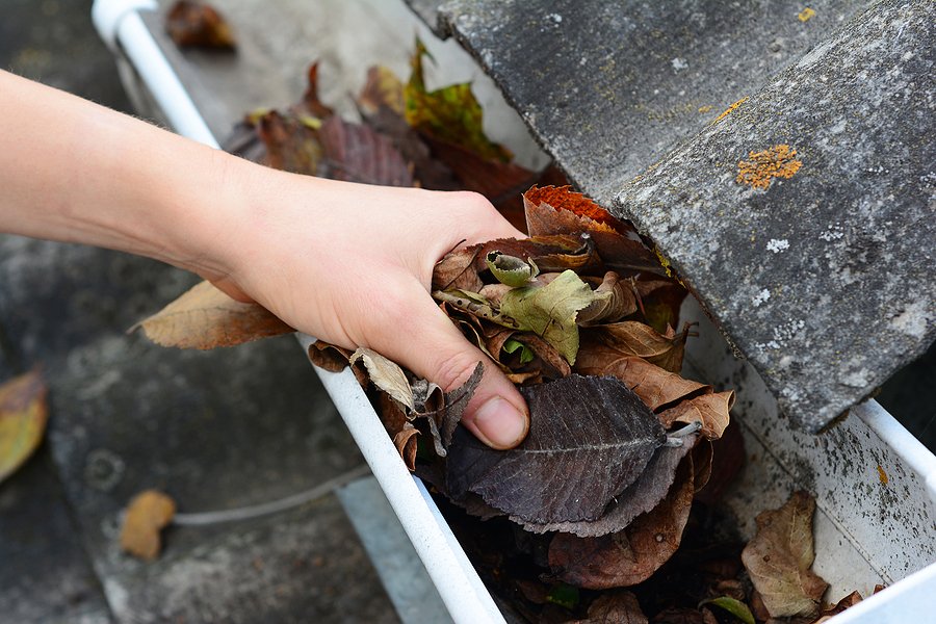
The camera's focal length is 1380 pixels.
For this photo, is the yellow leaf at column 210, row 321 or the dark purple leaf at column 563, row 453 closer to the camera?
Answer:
The dark purple leaf, it seems.
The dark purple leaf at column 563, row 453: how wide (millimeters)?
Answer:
Probably around 43 mm.
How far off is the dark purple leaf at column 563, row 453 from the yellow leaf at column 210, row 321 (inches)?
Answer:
Straight line: 5.7 in.
